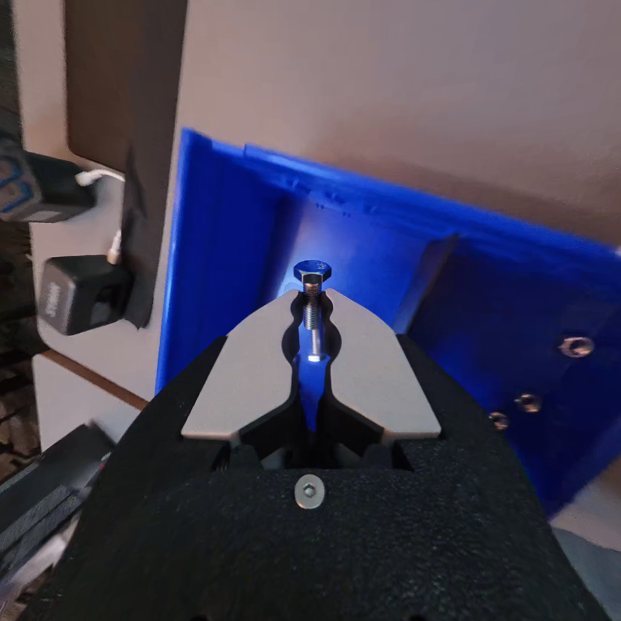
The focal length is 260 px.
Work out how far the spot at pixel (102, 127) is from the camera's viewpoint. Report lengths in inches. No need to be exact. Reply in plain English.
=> In this image, the depth of the spot at pixel (102, 127) is roughly 10 in.
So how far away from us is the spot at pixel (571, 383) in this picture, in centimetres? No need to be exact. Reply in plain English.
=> Relative to the camera, the spot at pixel (571, 383) sits at a depth of 19 cm.
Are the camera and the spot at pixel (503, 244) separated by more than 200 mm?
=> no
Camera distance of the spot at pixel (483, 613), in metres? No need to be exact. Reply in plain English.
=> The spot at pixel (483, 613) appears at a camera distance of 0.04 m.
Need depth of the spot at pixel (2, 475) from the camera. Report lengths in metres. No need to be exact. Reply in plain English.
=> In this image, the depth of the spot at pixel (2, 475) is roughly 2.29 m.
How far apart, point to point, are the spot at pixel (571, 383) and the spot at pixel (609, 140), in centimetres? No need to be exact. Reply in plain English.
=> The distance separating the spot at pixel (571, 383) and the spot at pixel (609, 140) is roughly 16 cm.
